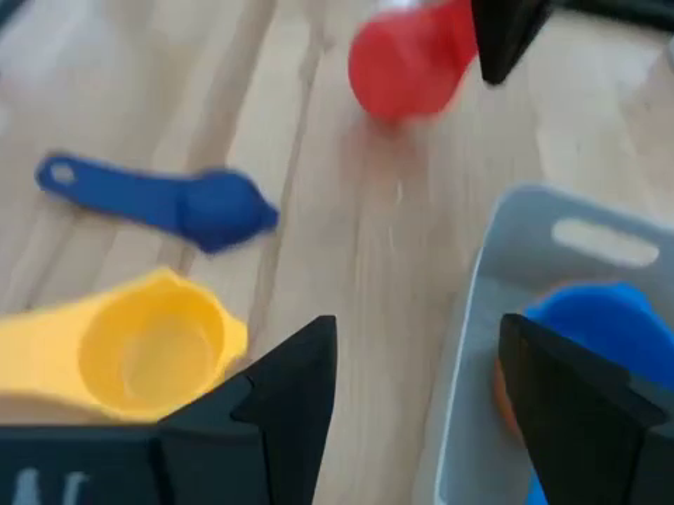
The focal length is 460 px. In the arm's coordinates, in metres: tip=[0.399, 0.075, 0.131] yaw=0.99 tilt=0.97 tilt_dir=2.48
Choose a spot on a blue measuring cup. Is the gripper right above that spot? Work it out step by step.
Blue measuring cup: pixel (600, 314)
Where the gripper would land: (360, 450)
Offset right in the image: about 0.115 m
Offset up in the image: about 0.058 m
Image right, in the arm's axes = (cos(yaw), sin(yaw)) = (cos(0.99), sin(0.99)) = (0.549, 0.836)
Image up, in the arm's axes = (-sin(yaw), cos(yaw)) = (-0.836, 0.549)
Move = offset right * image right + offset up * image up = 0.115 * (0.549, 0.836) + 0.058 * (-0.836, 0.549) = (0.015, 0.128) m
Goal = tip + move = (0.399, 0.075) + (0.015, 0.128) = (0.414, 0.203) m
Distance to move = sqrt(0.015^2 + 0.128^2) = 0.129 m
Lined up (within 0.02 m)? 0.129 >= 0.02, so no
